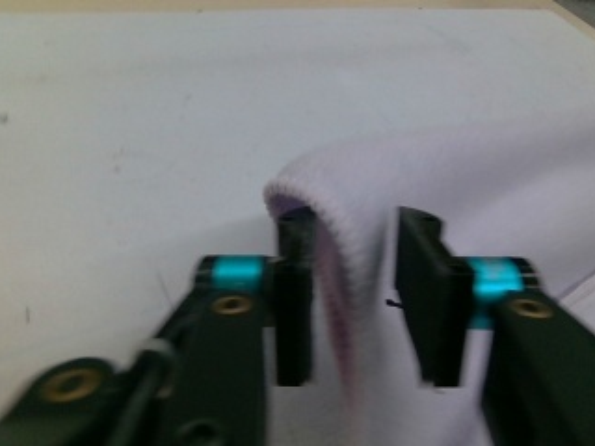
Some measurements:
Operator: between point (372, 242) and point (17, 350) which is further from camera
Return JSON.
Robot: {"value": "point (17, 350)"}
Operator: Find the distance between point (508, 103) and the camera. In inches, please. Round it. Return JSON.
Robot: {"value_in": 11}
Operator: Identify whichever of point (300, 417) and point (147, 268) lies farther from the camera. Return JSON.
Robot: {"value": "point (147, 268)"}
Operator: Quick one: depth of point (588, 199), in inches? Round it. Return JSON.
Robot: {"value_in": 8}
Operator: Depth reading at point (248, 125), in inches? Round it. Return JSON.
Robot: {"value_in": 9}
Operator: For the log: distance between point (508, 103) and point (147, 268), in inches? Round it. Return JSON.
Robot: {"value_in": 11}
